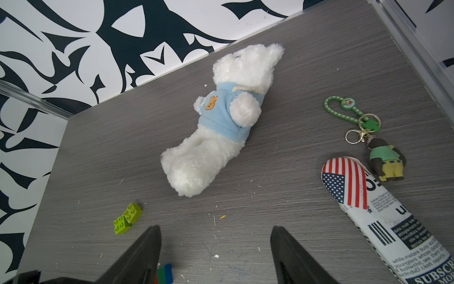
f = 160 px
Is 300 mm more than the distance from the fingertips to the newspaper-print pouch at (383, 221)? (Y/N) Y
Is 100 mm more than the distance from the fingertips to the white teddy bear at (221, 122)? (Y/N) N
Is 450 mm more than the distance from the fingertips to the keychain at (364, 132)? (Y/N) Y
